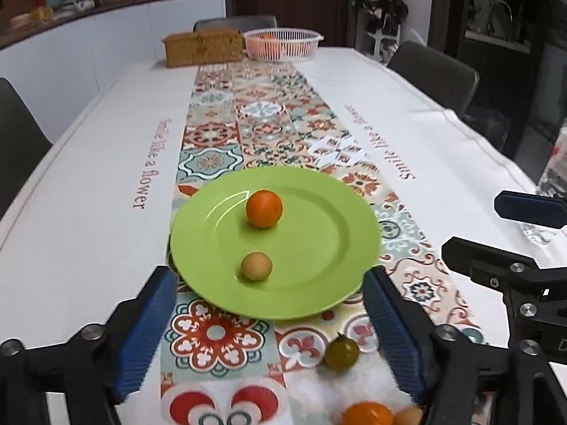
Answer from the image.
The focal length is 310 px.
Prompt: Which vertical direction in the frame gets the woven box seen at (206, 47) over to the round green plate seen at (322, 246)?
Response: down

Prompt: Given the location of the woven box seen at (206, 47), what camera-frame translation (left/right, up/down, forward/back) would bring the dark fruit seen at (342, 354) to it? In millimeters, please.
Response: left by 255 mm; up by 577 mm; forward by 702 mm

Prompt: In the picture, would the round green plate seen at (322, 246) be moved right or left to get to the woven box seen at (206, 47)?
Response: left

